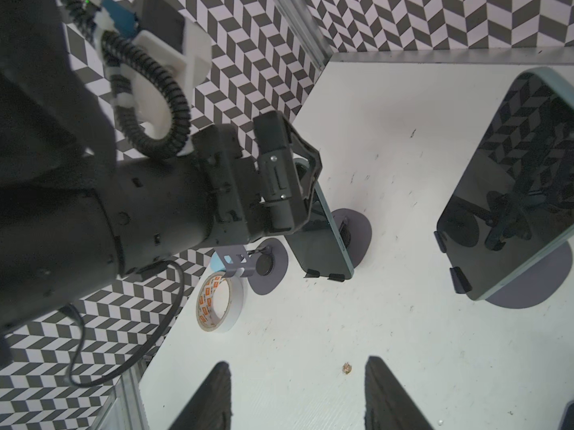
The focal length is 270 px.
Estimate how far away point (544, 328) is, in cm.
21.8
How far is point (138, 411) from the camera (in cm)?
50.3
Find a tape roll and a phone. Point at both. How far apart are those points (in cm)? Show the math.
Tape roll: pixel (211, 323), depth ≈ 45.1 cm
Phone: pixel (556, 163), depth ≈ 12.5 cm
Gap across the image ≈ 31.5 cm
Depth gap = 45.1 - 12.5 = 32.6 cm
Distance = √(gap across the image² + depth gap²) = √(31.5² + 32.6²) = 45.3 cm
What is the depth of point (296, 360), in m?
0.343
